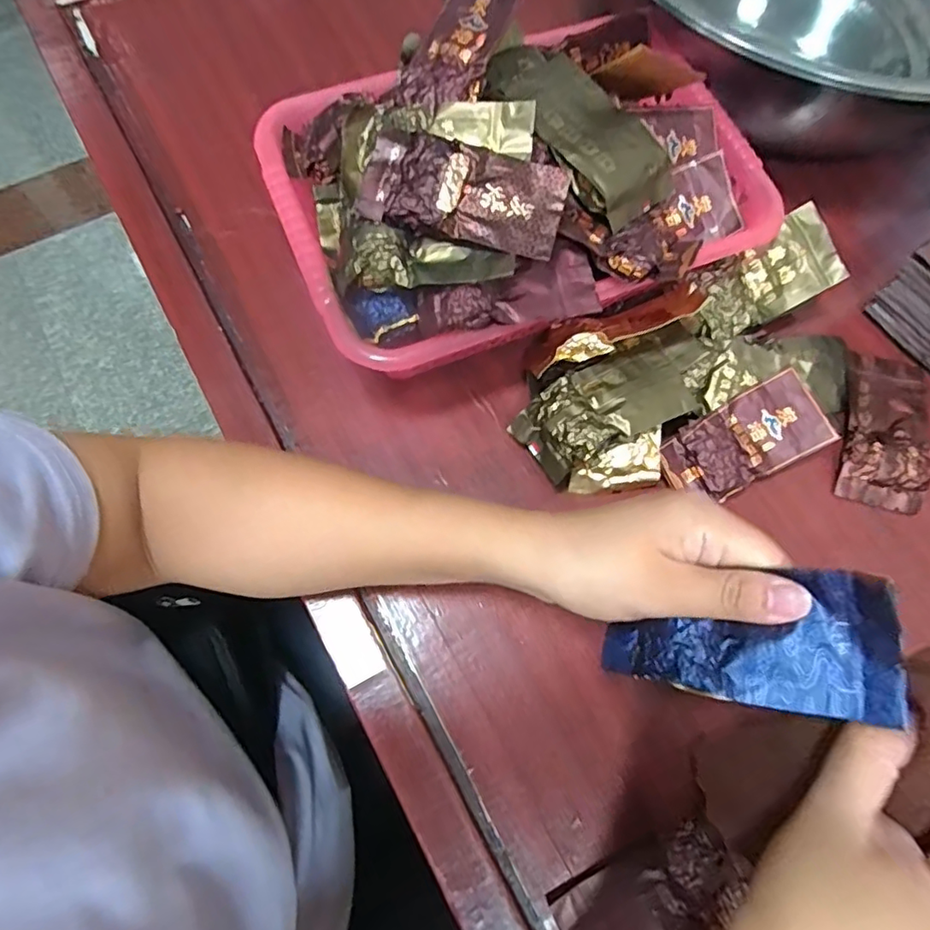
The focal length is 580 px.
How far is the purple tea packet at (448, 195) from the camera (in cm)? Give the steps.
Edges: (366, 167), (562, 216)
Physical size ~ 11.1 cm
Size in the image = sqrt((562 - 366)**2 + (216 - 167)**2) = 202 px
Depth = focal length * physical size / size in the image = 580 * 11.1 / 202 = 31.9 cm
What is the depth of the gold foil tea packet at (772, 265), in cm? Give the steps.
Edges: (695, 329), (836, 248)
Physical size ~ 11.1 cm
Size in the image = sqrt((836 - 695)**2 + (329 - 248)**2) = 163 px
Depth = focal length * physical size / size in the image = 580 * 11.1 / 163 = 39.5 cm
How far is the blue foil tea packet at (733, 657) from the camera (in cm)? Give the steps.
Edges: (604, 633), (907, 676)
Physical size ~ 12.5 cm
Size in the image = sqrt((907 - 604)**2 + (676 - 633)**2) = 306 px
Depth = focal length * physical size / size in the image = 580 * 12.5 / 306 = 23.7 cm
